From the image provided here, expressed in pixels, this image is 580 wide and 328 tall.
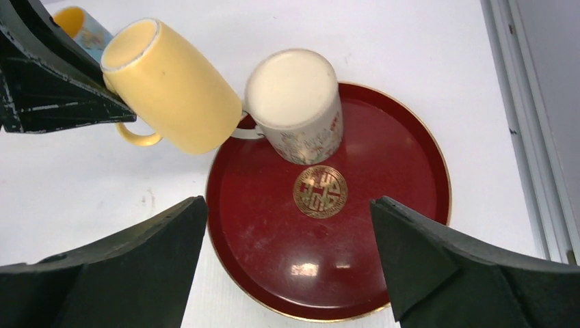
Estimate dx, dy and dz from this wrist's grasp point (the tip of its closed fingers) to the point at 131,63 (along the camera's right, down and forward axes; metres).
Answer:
(-0.108, -0.089, 0.053)

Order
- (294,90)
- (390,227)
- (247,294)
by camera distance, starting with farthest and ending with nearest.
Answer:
(247,294), (294,90), (390,227)

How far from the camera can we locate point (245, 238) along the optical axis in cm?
38.8

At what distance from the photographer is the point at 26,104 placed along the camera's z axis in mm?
209

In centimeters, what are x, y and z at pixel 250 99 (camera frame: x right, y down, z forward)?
(-4.3, -7.3, 31.8)

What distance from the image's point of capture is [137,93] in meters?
0.22

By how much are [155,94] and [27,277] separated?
193mm

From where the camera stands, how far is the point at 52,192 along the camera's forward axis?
0.49 meters

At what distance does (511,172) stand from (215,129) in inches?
13.33

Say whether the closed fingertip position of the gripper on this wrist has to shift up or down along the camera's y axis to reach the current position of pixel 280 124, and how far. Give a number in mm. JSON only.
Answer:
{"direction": "up", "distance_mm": 61}

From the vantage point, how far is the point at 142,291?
0.09 m

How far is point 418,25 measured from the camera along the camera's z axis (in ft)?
1.41

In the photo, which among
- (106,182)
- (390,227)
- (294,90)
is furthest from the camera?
(106,182)

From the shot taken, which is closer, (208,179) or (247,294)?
(247,294)

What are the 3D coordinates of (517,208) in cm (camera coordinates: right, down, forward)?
(25.6, 4.7, 32.9)

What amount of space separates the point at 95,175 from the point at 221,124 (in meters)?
0.34

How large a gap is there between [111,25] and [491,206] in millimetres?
729

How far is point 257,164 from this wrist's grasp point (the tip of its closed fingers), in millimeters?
272

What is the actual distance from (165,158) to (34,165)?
0.881 feet

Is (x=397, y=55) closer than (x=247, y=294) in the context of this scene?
No

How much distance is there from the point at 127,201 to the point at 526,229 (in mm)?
526

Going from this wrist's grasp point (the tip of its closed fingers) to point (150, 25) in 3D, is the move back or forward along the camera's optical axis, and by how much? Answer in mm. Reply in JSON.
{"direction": "forward", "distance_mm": 65}

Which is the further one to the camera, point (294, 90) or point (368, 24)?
point (368, 24)

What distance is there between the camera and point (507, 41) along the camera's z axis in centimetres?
42.2

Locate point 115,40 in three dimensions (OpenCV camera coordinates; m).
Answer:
(-0.134, -0.097, 0.224)

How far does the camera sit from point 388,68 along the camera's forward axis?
41.9cm

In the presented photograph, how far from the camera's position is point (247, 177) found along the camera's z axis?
1.359 feet
